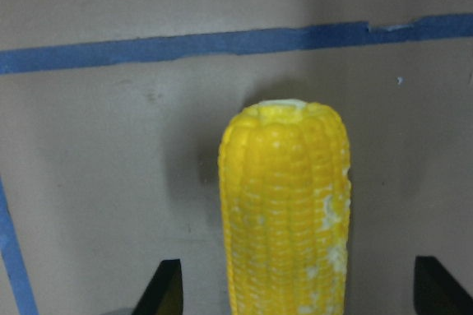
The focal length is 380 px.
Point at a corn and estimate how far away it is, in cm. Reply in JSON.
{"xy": [285, 186], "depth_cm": 13.0}
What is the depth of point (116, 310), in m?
0.198
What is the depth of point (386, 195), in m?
0.182
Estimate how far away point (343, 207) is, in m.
0.144
